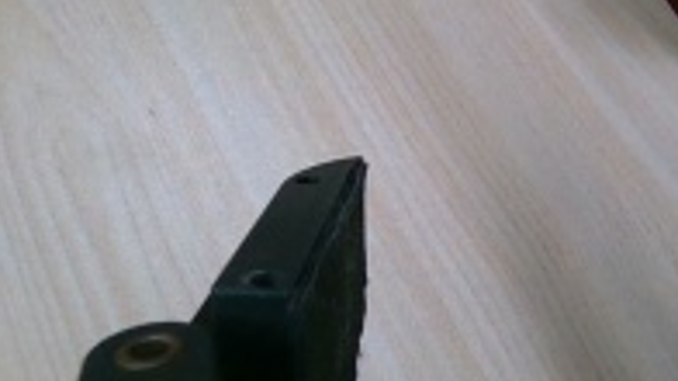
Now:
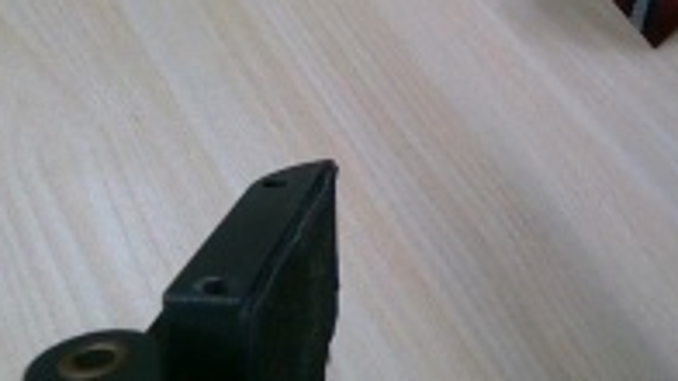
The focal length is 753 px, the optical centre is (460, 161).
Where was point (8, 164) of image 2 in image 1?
[24, 156]
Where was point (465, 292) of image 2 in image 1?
[490, 325]
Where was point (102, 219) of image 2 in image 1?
[116, 221]
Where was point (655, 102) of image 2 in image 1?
out of view
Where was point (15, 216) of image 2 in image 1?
[31, 212]
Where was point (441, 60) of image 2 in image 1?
[476, 64]
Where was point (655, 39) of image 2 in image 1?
out of view
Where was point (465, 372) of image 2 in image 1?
out of view
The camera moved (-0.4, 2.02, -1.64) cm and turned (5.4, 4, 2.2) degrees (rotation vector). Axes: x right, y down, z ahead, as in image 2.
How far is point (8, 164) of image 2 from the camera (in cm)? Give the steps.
Match in image 1: (24, 156)
Lens distortion: small
With the camera's turn undone = (24, 156) rotated by (-5.4, -4, -2.2) degrees = (-50, 247)
Parallax in y = 247 − 164 = 83 px
Pixels from centre = 247 − 161 = 86 px
Depth = (focal length × move down − pixels from centre × move ahead) / parallax = (753 × 2.02 − 86 × (-1.64)) / 83 = (1521.06 − (-141.04)) / 83 = 1662.1 / 83 = 20.0 cm
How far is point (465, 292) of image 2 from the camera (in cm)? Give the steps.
Match in image 1: (490, 325)
Lens distortion: small
With the camera's turn undone = (490, 325) rotated by (-5.4, -4, -2.2) degrees = (445, 401)
Parallax in y = 401 − 292 = 109 px
Pixels from centre = 401 − 161 = 240 px
Depth = (focal length × move down − pixels from centre × move ahead) / parallax = (753 × 2.02 − 240 × (-1.64)) / 109 = (1521.06 − (-393.6)) / 109 = 1914.66 / 109 = 17.6 cm
